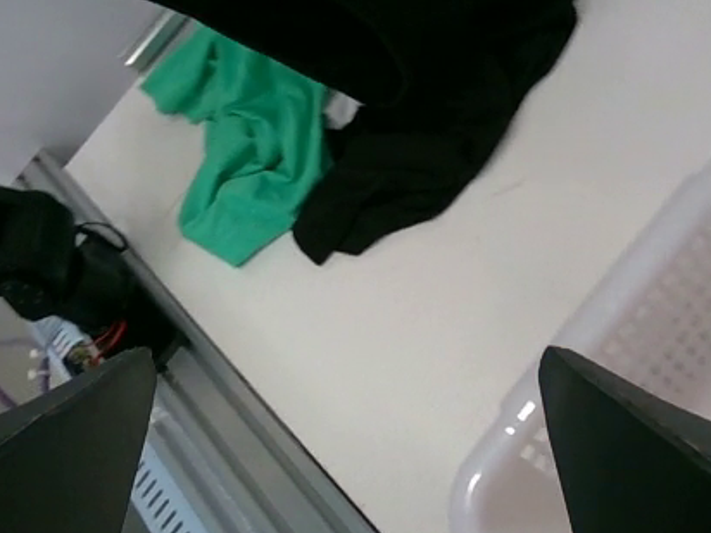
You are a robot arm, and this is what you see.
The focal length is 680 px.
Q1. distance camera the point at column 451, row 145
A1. About 48.3 cm.

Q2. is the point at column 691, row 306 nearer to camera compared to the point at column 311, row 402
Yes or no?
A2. Yes.

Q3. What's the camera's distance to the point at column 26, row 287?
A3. About 51.1 cm.

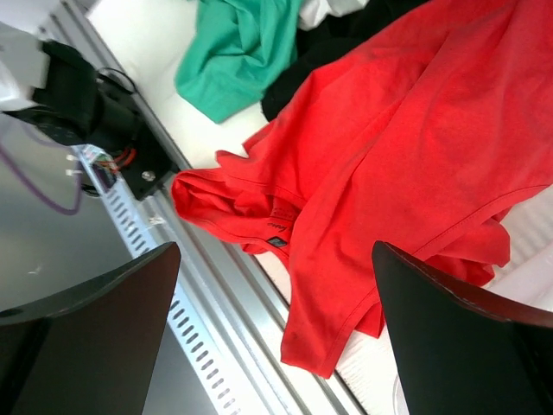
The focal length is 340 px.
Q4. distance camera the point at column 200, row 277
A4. About 37.9 cm.

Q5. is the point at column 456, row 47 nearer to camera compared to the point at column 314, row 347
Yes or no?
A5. Yes.

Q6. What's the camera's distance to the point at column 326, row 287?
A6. About 29.7 cm.

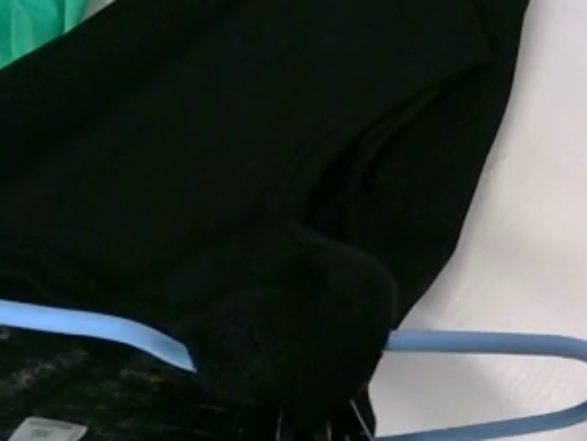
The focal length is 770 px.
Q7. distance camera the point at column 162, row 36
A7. About 31.4 cm.

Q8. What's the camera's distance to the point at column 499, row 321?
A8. About 28.7 cm.

